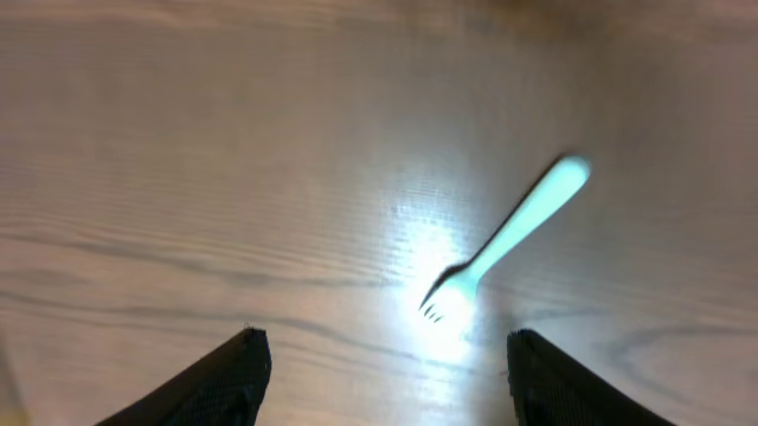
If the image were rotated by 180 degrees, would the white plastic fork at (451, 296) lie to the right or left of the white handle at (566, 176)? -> right
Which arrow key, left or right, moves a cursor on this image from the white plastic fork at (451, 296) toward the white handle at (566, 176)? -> right
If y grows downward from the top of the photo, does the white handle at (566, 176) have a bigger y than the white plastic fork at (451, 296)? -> no
